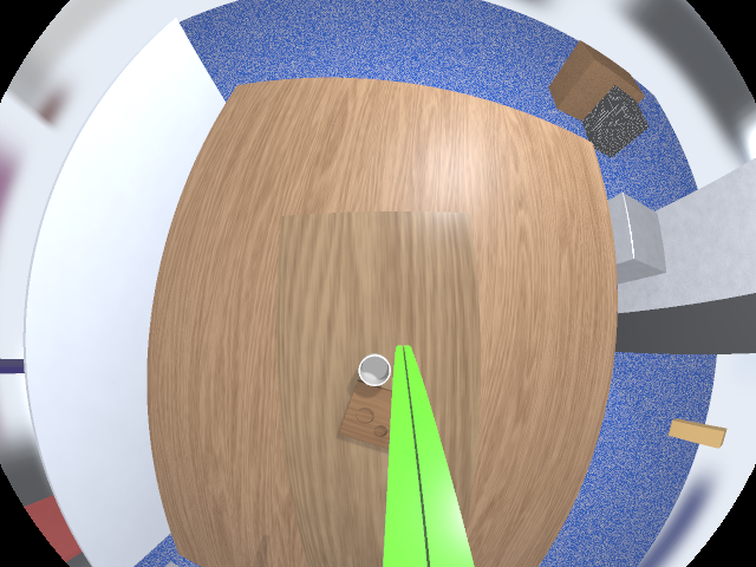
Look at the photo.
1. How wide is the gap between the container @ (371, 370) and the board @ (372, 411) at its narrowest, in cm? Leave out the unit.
0.5
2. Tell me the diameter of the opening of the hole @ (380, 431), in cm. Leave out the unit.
1.9
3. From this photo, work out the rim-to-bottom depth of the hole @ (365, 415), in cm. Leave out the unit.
0.5
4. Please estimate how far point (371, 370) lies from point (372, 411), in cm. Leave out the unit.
6.1
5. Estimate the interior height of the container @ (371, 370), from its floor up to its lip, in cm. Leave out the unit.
2.4
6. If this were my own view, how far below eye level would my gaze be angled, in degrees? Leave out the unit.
81
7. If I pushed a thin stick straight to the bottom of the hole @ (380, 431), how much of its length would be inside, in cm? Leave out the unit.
0.7
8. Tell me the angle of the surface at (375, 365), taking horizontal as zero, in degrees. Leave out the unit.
0
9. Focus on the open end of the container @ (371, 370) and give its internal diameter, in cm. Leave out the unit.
3.7
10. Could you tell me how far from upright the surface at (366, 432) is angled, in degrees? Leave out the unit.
90
